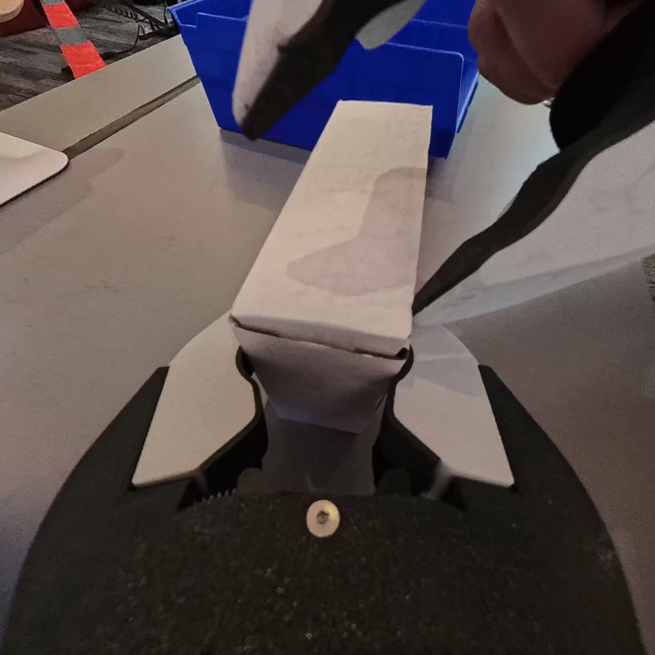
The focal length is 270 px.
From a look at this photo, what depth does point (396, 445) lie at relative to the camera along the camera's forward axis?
0.071 m

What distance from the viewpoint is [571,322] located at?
20.5cm

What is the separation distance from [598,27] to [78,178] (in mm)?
407

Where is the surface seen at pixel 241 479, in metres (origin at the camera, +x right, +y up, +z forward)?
(-0.018, -0.032, 0.058)

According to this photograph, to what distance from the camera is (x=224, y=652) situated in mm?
36

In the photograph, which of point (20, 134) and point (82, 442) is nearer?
point (82, 442)

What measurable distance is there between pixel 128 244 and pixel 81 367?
11.7 centimetres

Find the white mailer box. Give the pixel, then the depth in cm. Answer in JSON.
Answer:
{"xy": [340, 248], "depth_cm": 8.7}

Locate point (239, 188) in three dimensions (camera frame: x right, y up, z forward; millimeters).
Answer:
(-91, 145, 286)

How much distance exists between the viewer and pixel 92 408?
16.8 cm

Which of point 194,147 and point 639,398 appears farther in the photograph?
point 194,147

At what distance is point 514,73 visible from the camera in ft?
0.301

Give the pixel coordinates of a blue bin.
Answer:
(354, 96)

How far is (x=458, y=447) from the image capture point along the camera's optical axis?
6.5cm

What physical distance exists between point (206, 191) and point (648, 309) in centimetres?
39.8

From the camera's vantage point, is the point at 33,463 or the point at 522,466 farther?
the point at 33,463

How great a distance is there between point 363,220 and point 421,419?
0.065 meters

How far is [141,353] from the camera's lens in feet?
0.614

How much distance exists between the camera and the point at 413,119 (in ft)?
0.424
